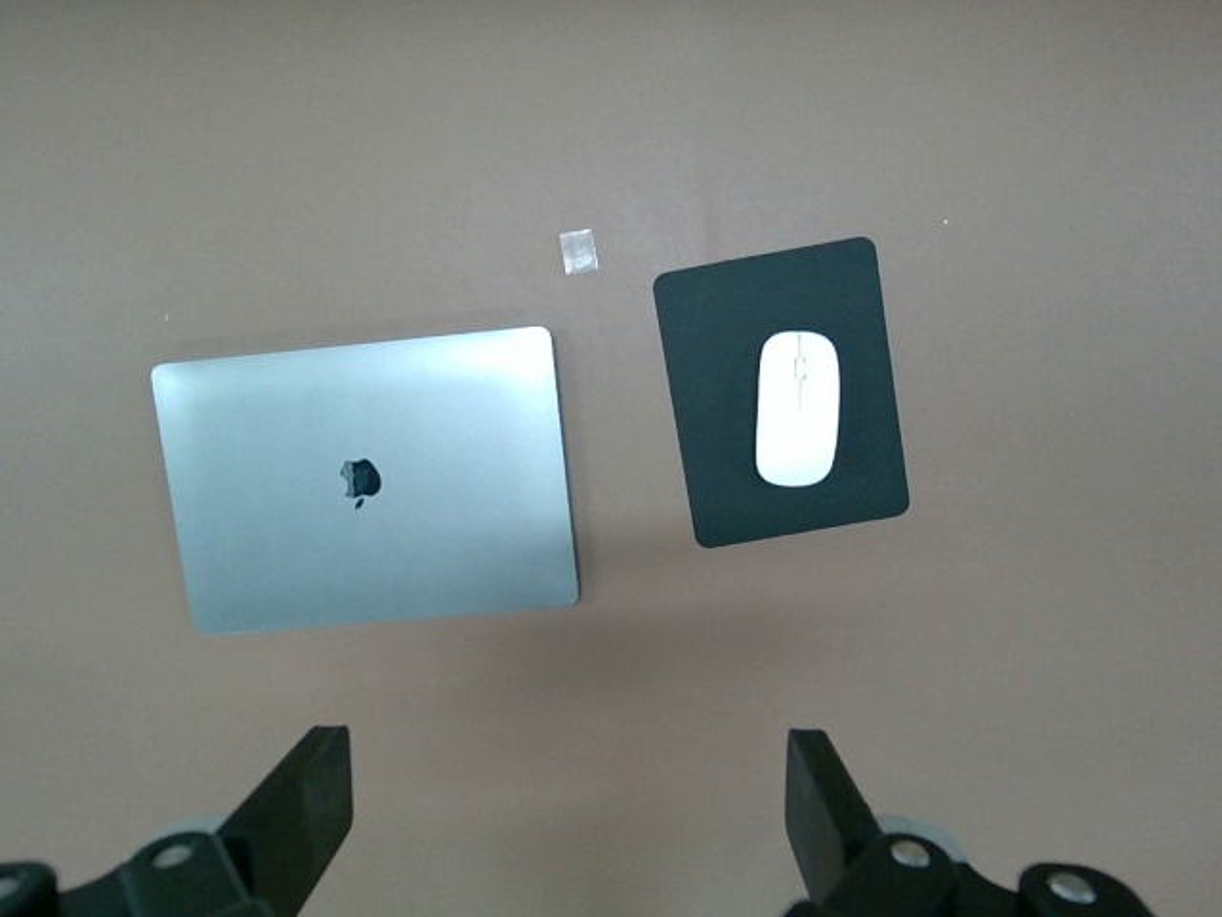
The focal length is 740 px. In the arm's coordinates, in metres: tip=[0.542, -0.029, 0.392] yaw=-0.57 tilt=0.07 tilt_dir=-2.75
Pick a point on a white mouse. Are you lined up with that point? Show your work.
White mouse: pixel (799, 367)
Going straight down, the gripper lands at: (626, 470)
Error right in the image ≈ 0.129 m
Error up in the image ≈ 0.073 m
Image right, in the arm's axes = (cos(yaw), sin(yaw)) = (cos(-0.57), sin(-0.57)) = (0.842, -0.540)
Image up, in the arm's axes = (-sin(yaw), cos(yaw)) = (0.540, 0.842)
Move = error right * image right + error up * image up = 0.129 * (0.842, -0.540) + 0.073 * (0.540, 0.842) = (0.148, -0.008) m
Goal = tip + move = (0.542, -0.029) + (0.148, -0.008) = (0.690, -0.037) m
Distance to move = sqrt(0.148^2 + (-0.008)^2) = 0.148 m
Lined up (within 0.02 m)? 0.148 >= 0.02, so no
